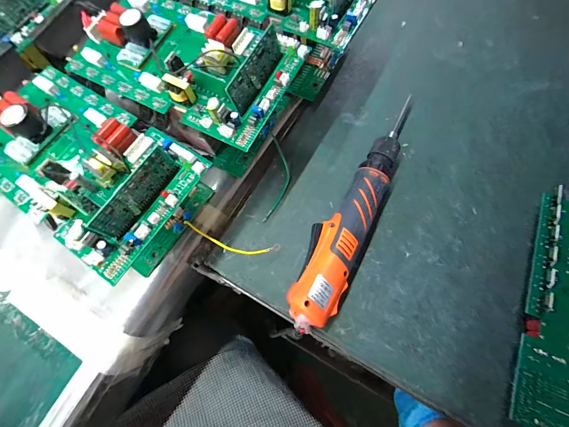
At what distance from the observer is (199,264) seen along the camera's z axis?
33.7cm

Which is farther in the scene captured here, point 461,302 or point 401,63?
point 401,63

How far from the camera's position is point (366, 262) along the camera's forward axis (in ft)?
1.086

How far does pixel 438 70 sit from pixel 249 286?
37.3 centimetres

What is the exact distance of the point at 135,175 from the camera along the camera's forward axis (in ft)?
0.730

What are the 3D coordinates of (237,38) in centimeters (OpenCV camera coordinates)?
(-4.6, -17.1, 28.7)

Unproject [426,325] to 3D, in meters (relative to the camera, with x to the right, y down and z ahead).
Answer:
(0.149, 0.118, 0.307)

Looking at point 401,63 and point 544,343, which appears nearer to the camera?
point 544,343

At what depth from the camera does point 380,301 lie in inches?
12.45

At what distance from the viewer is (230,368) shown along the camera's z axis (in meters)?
0.503

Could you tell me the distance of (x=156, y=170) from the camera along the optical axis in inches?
9.33

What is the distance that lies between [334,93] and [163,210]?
0.942ft

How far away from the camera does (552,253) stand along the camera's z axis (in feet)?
0.902

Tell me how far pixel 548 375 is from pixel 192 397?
0.467 metres

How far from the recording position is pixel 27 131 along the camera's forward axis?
264mm

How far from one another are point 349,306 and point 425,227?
128 mm

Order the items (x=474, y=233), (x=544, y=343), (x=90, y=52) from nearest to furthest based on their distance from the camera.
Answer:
(x=544, y=343) < (x=90, y=52) < (x=474, y=233)

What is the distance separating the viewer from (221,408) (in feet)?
1.532

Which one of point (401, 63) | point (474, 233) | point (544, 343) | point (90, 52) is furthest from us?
point (401, 63)

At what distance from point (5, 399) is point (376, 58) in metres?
0.599

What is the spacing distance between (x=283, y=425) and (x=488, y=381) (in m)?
0.304

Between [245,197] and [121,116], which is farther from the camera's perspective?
[245,197]

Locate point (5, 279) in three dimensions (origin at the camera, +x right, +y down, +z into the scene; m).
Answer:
(-0.326, 0.078, 0.342)
